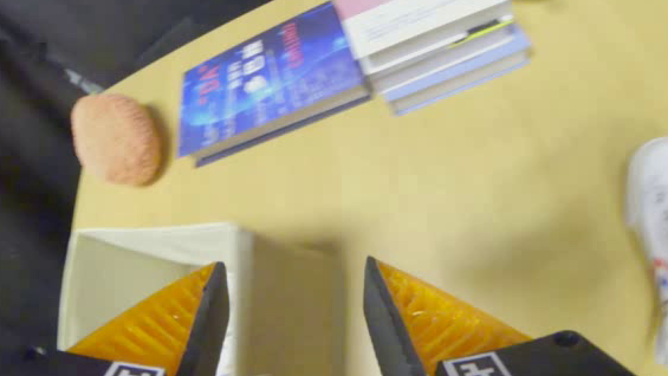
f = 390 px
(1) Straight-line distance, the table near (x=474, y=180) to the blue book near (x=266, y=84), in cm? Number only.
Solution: 27.9
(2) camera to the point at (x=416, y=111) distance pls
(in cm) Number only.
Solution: 40.4
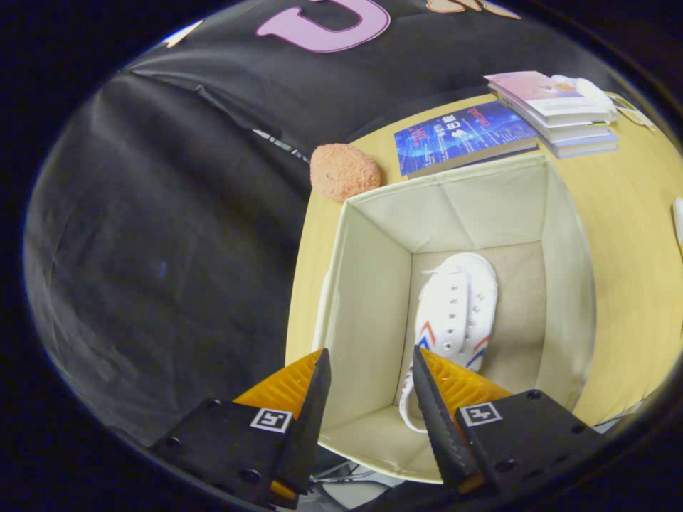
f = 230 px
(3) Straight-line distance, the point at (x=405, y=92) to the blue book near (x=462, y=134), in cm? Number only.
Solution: 35.5
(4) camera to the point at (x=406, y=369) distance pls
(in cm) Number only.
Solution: 28.6
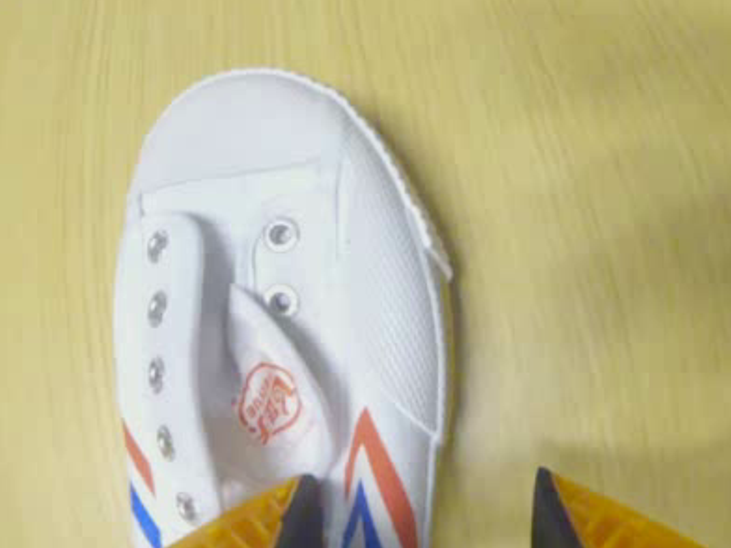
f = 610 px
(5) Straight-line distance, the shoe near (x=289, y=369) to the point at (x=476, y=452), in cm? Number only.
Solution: 6.9
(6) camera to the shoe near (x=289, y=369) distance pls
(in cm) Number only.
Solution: 15.9
